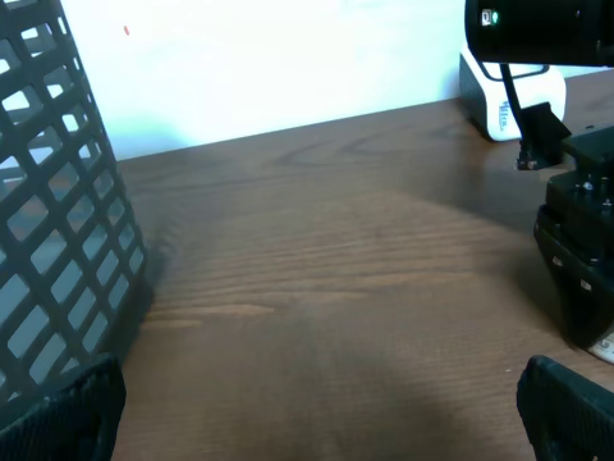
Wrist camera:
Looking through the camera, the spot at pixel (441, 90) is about 0.578m away.
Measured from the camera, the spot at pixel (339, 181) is 0.462m away.
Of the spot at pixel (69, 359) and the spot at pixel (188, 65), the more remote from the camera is the spot at pixel (188, 65).
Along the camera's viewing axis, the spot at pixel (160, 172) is 0.559m out.
